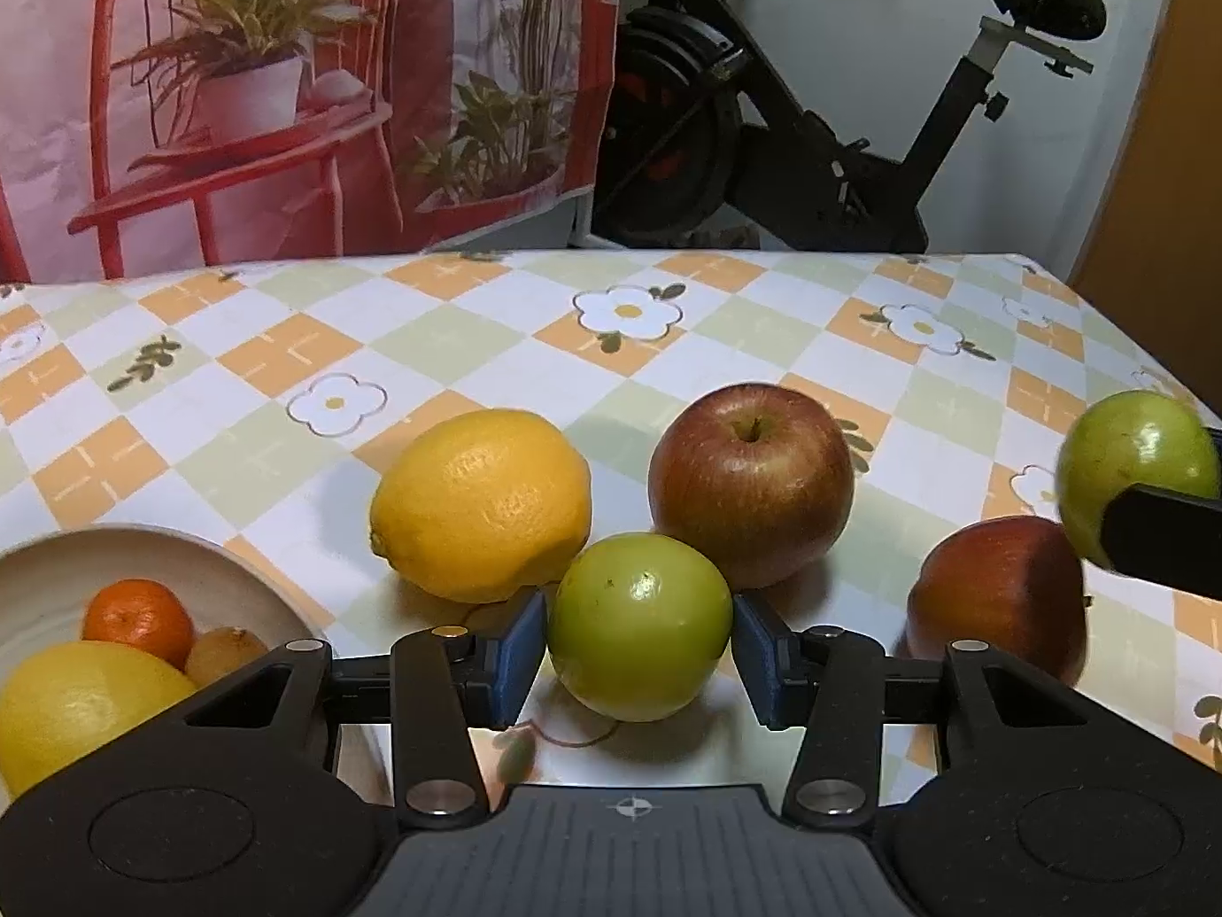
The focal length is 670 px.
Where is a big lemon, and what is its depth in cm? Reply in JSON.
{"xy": [478, 512], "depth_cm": 16.5}
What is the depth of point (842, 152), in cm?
88.6
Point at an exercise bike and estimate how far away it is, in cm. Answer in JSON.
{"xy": [680, 152], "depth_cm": 120.6}
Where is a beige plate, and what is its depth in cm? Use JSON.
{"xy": [80, 564], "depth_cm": 15.1}
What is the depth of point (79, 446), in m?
0.212
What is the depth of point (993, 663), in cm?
8.4
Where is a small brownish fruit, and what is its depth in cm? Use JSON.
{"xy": [1004, 584], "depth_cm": 15.4}
